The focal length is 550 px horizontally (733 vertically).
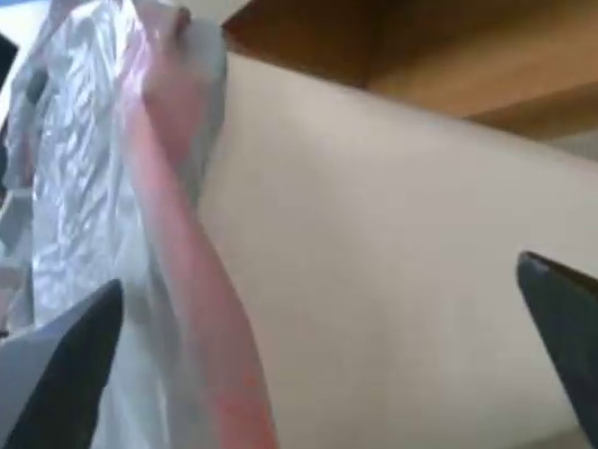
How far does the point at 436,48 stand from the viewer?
63.3 cm

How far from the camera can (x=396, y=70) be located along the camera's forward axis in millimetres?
674

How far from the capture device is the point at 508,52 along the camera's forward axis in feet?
1.80

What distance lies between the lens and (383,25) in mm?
726
